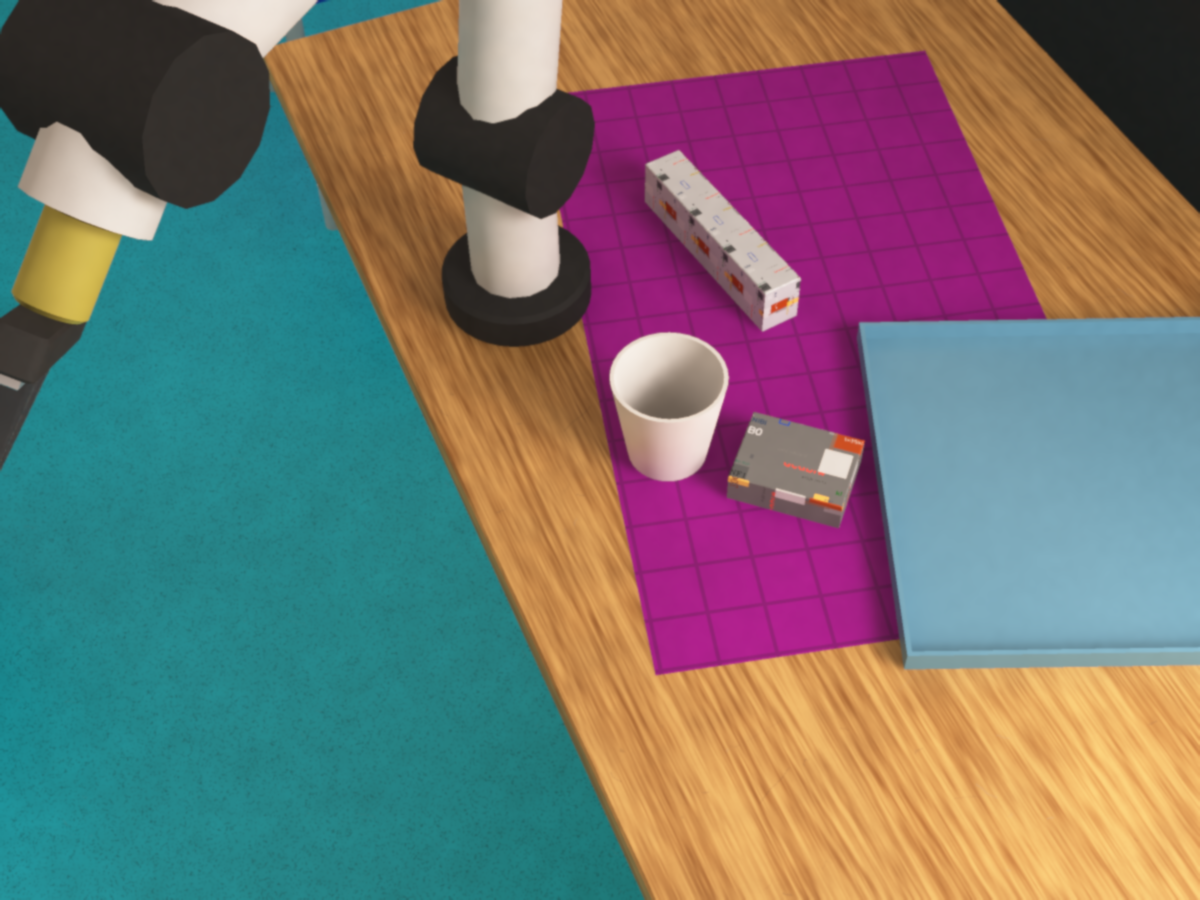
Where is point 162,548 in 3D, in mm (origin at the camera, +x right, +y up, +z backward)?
(-609, -137, -2208)

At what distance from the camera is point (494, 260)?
1.259m

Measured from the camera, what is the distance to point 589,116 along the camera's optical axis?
1194 millimetres

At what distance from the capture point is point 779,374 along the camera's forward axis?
4.192 feet

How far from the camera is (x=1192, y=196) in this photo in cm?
158.7

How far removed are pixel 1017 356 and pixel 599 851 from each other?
0.915 m

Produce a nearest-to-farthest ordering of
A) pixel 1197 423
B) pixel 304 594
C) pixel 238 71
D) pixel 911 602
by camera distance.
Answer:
1. pixel 238 71
2. pixel 911 602
3. pixel 1197 423
4. pixel 304 594

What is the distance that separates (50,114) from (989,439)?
0.738 m

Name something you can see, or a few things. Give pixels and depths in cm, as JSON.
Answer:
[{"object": "cup", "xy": [668, 392], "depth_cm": 122.7}]

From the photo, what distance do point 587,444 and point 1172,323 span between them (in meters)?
0.485

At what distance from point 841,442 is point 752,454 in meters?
0.069

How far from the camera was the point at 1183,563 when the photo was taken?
1155mm

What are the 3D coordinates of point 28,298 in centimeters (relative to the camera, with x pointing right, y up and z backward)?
(-29.7, 7.9, -82.5)

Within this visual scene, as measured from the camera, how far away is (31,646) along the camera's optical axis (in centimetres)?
211.3

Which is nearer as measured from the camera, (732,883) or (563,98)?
(732,883)

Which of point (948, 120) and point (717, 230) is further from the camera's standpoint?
point (948, 120)

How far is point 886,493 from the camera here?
117.9 centimetres

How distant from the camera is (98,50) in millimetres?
781
